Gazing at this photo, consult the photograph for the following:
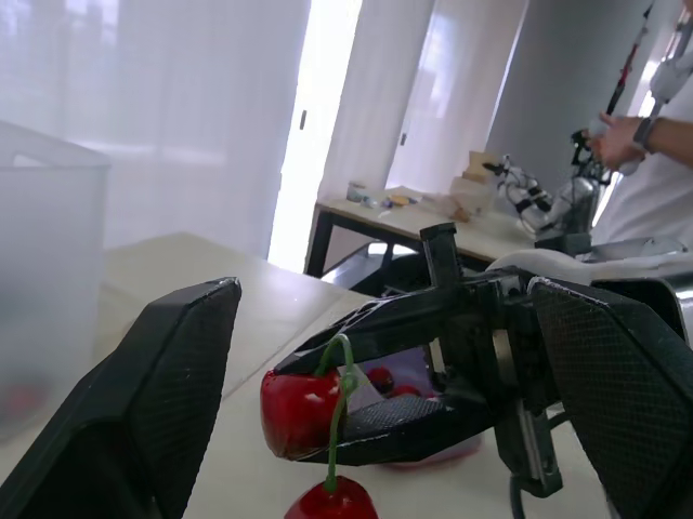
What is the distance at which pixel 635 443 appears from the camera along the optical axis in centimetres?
6.5

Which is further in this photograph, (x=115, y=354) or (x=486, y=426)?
(x=486, y=426)

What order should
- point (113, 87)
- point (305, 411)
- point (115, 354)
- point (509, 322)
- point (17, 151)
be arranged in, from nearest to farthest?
point (115, 354) → point (305, 411) → point (509, 322) → point (17, 151) → point (113, 87)

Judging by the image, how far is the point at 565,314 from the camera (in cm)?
8.5

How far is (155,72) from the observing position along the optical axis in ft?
2.753

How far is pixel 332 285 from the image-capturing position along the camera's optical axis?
2.621 feet

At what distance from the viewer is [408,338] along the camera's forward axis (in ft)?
0.440

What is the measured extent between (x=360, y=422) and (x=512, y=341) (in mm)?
56

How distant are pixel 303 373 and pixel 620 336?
7.4cm

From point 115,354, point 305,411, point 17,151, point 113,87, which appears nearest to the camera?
point 115,354

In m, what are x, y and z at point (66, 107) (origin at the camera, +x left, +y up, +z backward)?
(0.472, 0.257, -0.708)

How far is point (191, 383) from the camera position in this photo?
2.89 inches

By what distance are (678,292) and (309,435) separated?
129 millimetres

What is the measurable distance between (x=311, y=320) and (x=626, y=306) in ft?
1.943

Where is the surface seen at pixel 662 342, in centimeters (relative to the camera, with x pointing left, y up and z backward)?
(-4.9, -1.3, -6.5)

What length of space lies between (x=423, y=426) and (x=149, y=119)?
0.913 metres

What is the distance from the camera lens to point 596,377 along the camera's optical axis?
7.4 centimetres

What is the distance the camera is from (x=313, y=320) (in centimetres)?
65.2

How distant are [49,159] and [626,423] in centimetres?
47.6

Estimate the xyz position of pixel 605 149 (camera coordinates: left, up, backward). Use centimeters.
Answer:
(-56.2, 24.1, -91.6)

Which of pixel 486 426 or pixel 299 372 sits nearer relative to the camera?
pixel 299 372

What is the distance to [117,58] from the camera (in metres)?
0.763

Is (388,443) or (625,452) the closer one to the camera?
(625,452)
